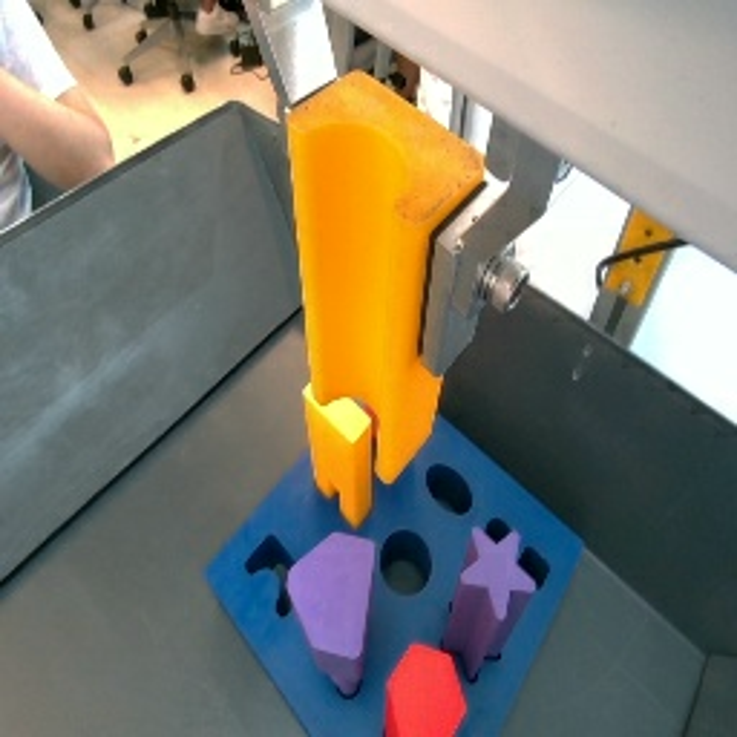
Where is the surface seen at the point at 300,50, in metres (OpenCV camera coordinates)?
(-0.017, -0.068, 0.127)

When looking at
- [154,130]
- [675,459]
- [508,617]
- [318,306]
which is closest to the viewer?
[318,306]

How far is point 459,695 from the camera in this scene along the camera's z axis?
235 mm

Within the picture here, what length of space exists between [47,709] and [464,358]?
439 millimetres

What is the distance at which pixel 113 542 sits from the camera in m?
0.441

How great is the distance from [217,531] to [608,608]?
371 millimetres

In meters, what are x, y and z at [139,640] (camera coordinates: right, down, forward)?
(-0.196, 0.182, 0.396)

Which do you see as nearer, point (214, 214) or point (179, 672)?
point (179, 672)

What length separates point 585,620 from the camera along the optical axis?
0.396 meters

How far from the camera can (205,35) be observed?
8.975ft

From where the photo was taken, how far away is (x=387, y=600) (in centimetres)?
36.0

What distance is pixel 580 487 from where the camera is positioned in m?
0.416

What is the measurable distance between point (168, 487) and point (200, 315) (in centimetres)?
15.2

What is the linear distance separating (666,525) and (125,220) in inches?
22.70

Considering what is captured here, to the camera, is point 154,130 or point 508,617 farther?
point 154,130

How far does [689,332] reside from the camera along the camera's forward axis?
16.84 inches

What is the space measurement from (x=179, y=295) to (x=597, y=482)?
458 millimetres

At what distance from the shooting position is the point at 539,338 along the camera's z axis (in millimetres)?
402

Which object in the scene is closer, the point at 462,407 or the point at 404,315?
the point at 404,315

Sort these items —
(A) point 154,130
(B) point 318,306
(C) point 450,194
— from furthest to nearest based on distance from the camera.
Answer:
(A) point 154,130 > (B) point 318,306 > (C) point 450,194

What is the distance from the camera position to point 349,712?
321 millimetres

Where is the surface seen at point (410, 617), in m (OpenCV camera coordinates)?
(0.040, 0.147, 0.353)

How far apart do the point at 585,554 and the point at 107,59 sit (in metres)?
3.230
